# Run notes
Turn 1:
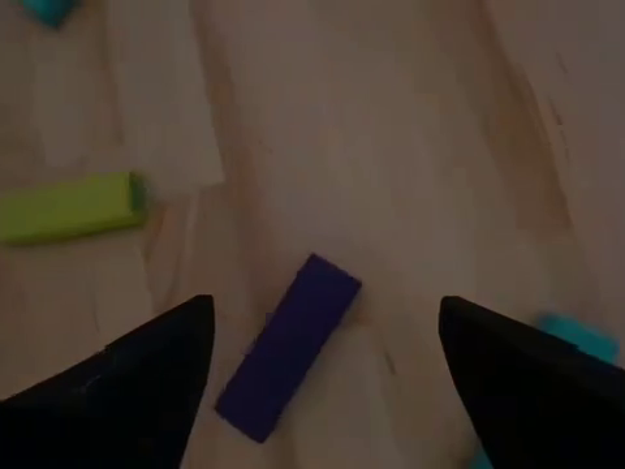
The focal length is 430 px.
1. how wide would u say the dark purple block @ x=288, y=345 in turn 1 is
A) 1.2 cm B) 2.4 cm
B) 2.4 cm
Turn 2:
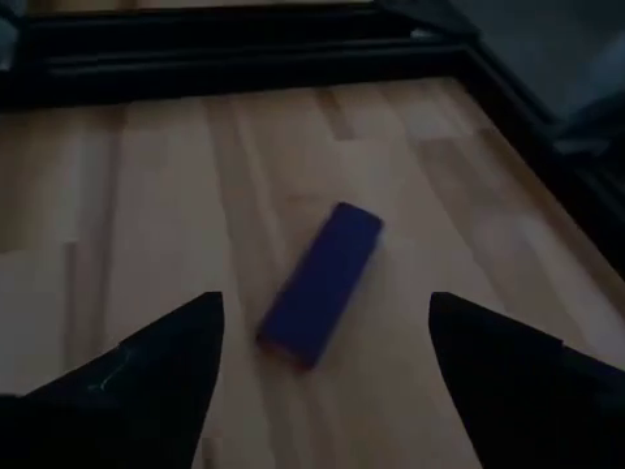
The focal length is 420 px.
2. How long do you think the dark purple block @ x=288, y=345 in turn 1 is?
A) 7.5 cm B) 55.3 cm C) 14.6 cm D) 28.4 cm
A) 7.5 cm
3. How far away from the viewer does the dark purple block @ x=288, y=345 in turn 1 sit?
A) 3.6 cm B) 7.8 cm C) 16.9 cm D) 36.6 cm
C) 16.9 cm
